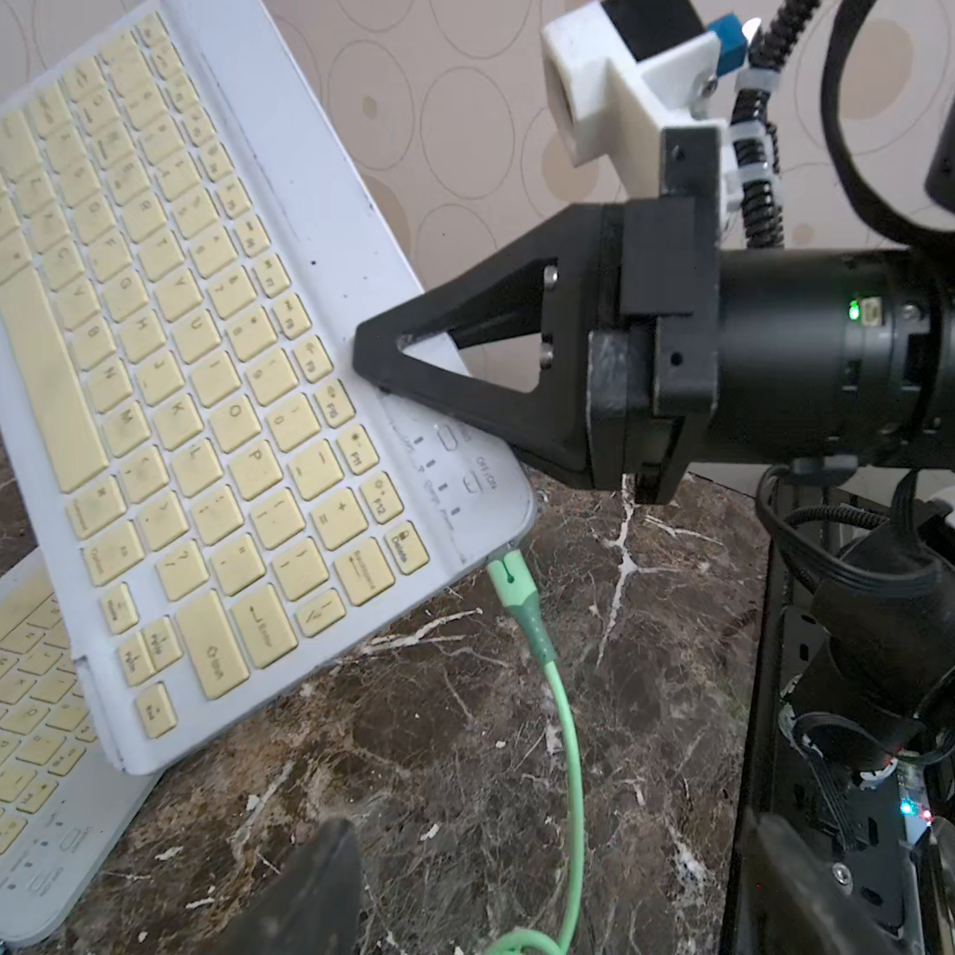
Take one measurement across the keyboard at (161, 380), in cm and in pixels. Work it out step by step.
Actual span ≈ 14.6 cm
Endpoints: (12, 462), (398, 251)
Apparent span = sqrt((398 - 12)^2 + (462 - 251)^2) = 440 px
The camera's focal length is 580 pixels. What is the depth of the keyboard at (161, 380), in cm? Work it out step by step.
Distance from the camera = focal length * actual span / apparent span = 580 * 14.6 / 440 = 19.2 cm
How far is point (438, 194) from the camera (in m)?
0.62
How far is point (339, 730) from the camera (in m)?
0.31
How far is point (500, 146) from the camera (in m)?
0.57
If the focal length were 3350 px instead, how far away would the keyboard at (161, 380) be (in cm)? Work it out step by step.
Distance from the camera = focal length * actual span / apparent span = 3350 * 14.6 / 440 = 111.2 cm
